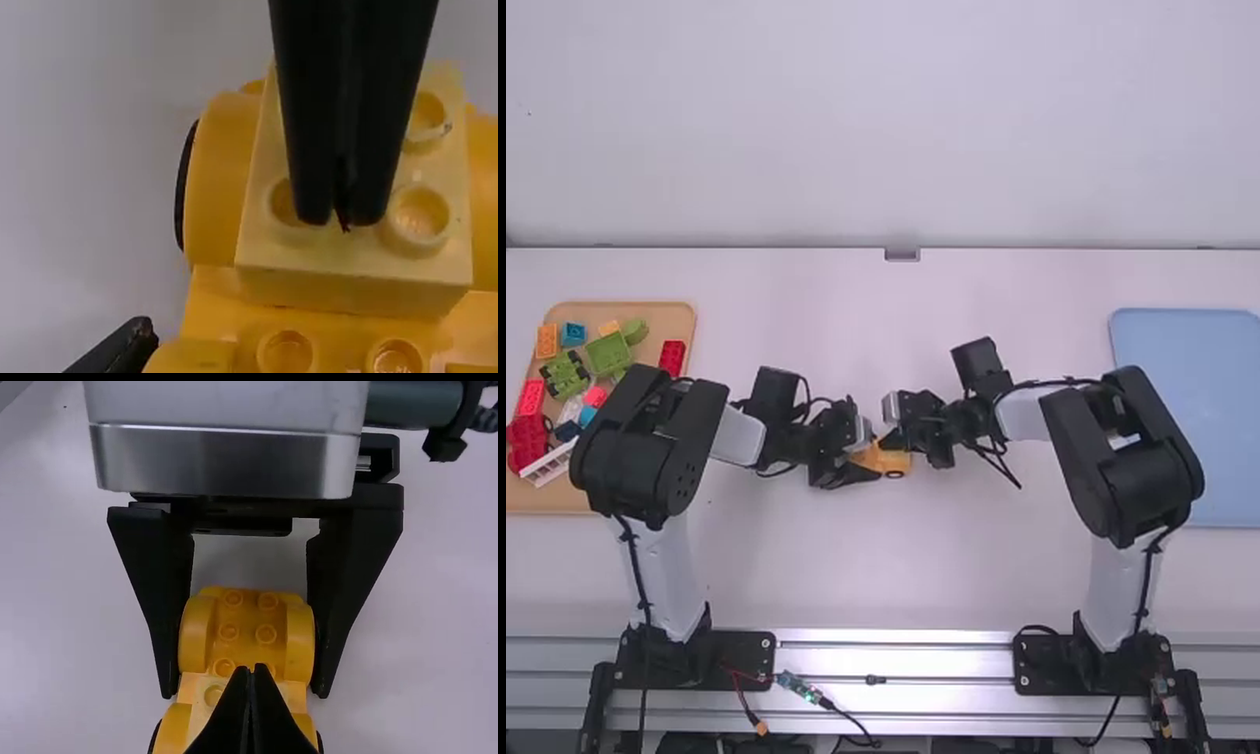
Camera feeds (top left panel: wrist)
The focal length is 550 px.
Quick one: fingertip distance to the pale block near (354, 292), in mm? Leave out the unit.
24

